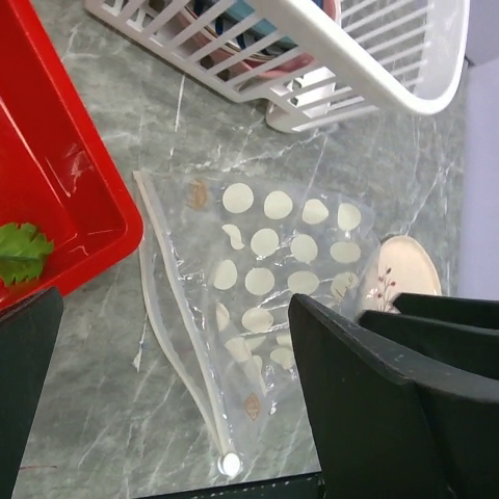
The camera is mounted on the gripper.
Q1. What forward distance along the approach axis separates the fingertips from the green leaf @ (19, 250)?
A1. 3.5 in from the fingertips.

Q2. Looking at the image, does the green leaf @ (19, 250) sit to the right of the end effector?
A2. No

